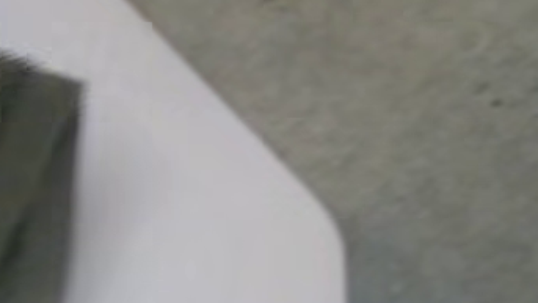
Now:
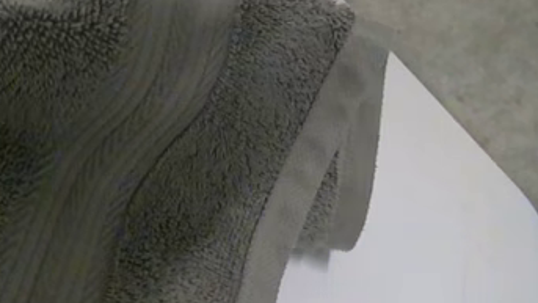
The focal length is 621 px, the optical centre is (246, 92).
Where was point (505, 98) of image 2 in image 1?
[301, 110]
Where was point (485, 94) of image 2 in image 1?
[282, 108]
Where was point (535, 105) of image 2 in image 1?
[328, 118]
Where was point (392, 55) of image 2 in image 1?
[190, 69]
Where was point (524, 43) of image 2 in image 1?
[316, 57]
